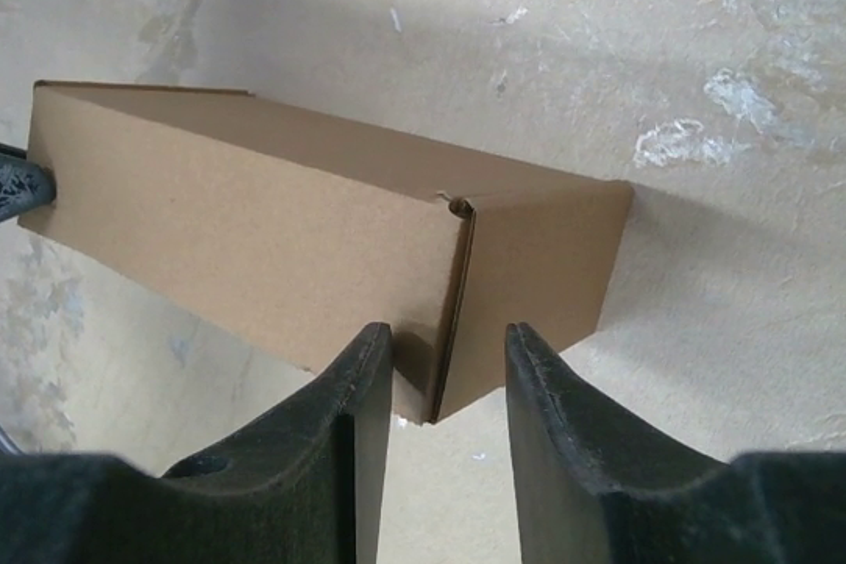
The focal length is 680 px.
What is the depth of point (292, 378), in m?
0.313
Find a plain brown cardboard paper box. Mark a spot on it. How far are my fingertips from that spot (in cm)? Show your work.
Where the fingertips would meet: at (448, 335), depth: about 15.0 cm
Plain brown cardboard paper box: at (312, 224), depth: about 16.1 cm
Forward = object depth - fingertip depth = 16.1 - 15.0 = 1.1 cm
Right of the fingertips: about -3.2 cm
Down from the fingertips: about -2.5 cm
Total distance = sqrt(forward^2 + right^2 + down^2) = sqrt(1.1^2 + (-3.2)^2 + (-2.5)^2) = 4.2 cm
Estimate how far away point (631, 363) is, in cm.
22.0
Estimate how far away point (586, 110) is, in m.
0.216
